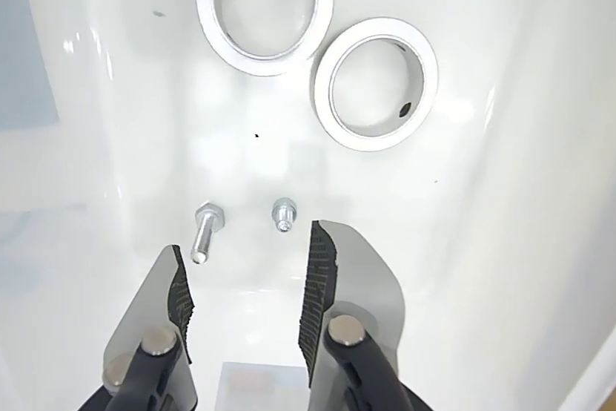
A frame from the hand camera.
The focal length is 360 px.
Question: the round metal flange near (406, 37) how wide
Give it in meters. Roughly is fine.
Answer: 0.05 meters

